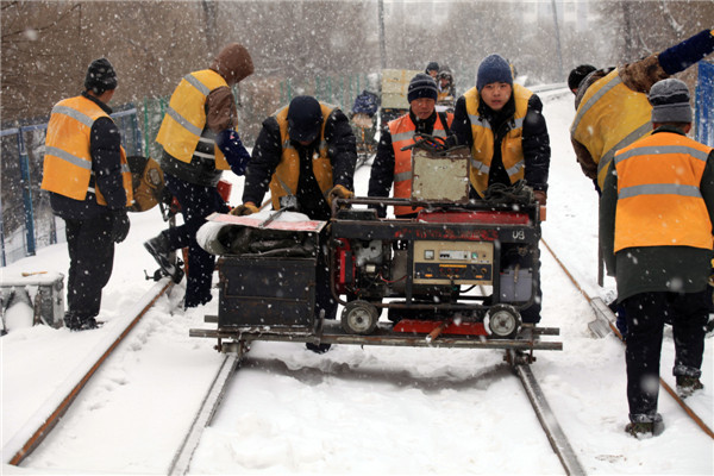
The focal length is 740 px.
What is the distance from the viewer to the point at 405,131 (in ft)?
20.2

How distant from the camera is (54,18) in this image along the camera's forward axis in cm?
1812

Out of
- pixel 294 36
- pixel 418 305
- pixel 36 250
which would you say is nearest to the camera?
pixel 418 305

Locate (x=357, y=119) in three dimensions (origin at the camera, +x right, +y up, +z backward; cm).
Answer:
(1, 285, -1773)

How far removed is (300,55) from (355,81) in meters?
13.9

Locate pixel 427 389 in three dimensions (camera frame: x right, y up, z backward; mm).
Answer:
(492, -1054, -5109)

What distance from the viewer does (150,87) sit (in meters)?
28.6

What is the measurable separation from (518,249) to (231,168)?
2.67 m

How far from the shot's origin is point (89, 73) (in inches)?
237

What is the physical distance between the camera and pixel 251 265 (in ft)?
16.2

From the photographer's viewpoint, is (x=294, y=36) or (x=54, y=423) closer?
(x=54, y=423)

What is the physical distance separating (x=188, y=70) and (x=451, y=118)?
24483mm

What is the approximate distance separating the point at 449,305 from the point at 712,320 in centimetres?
186

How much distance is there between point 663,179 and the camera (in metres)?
4.08

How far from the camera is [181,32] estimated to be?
96.9 ft

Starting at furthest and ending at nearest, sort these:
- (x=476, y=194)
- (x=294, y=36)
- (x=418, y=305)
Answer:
1. (x=294, y=36)
2. (x=476, y=194)
3. (x=418, y=305)

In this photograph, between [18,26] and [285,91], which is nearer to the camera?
[18,26]

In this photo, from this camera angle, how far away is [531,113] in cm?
552

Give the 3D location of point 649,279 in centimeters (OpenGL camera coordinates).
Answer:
(163, -23, -410)

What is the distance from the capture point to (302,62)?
53344 millimetres

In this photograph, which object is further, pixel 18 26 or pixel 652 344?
pixel 18 26

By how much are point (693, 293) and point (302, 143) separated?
2971mm

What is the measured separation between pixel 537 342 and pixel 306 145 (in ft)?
7.56
